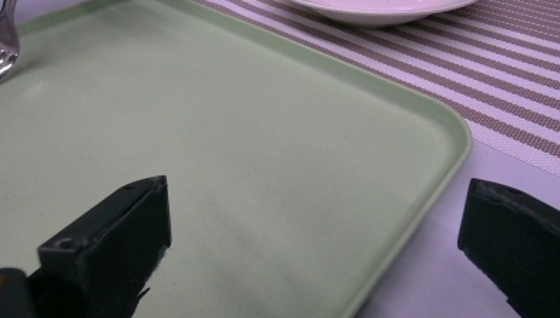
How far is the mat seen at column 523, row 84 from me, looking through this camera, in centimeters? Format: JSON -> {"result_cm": 21.4}
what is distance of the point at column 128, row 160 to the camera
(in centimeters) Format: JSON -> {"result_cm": 18.4}
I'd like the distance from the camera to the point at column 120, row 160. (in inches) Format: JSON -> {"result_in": 7.3}
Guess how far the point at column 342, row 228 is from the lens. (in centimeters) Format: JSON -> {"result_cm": 14.5}
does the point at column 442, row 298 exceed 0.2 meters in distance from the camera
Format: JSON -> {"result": false}
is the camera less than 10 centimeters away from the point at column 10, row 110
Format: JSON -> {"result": false}
